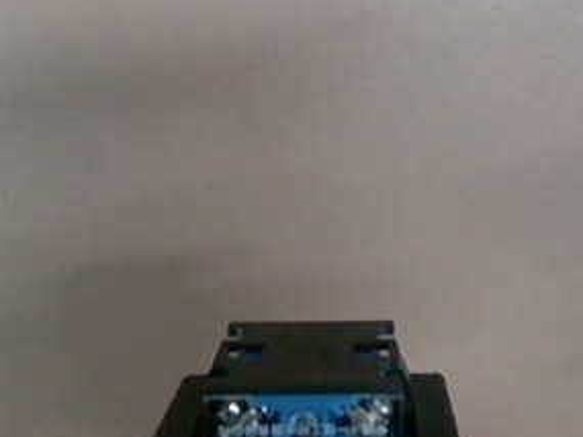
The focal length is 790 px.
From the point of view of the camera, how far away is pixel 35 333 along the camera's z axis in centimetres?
27.8

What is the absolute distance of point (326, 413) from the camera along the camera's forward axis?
0.444 feet

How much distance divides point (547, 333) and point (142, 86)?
15.8 cm

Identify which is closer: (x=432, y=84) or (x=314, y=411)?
(x=314, y=411)

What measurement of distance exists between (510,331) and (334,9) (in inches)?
4.89

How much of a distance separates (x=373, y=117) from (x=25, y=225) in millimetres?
118

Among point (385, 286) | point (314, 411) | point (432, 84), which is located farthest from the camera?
point (385, 286)

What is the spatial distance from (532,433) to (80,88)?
19.3 centimetres

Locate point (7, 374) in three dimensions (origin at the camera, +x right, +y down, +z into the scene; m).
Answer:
(-0.095, 0.052, 0.282)

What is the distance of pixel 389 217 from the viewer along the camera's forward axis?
26.0cm

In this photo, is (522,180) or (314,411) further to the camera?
(522,180)

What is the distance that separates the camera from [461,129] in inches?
9.85

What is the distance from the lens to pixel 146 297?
0.27 meters

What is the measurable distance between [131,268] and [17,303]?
4.0cm

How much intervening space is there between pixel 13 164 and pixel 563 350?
193mm

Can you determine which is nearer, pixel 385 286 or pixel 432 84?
pixel 432 84

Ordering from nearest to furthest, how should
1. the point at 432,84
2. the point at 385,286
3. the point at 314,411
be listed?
the point at 314,411, the point at 432,84, the point at 385,286

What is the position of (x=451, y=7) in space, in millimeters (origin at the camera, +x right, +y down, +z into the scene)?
(50, -66, 239)

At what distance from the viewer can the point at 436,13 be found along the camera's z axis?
24.0cm

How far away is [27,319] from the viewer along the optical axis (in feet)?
0.91

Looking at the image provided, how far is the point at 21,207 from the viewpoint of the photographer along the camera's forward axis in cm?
26.5

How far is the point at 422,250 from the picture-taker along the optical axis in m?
0.26

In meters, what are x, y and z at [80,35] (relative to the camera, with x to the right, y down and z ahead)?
(-0.065, -0.057, 0.247)
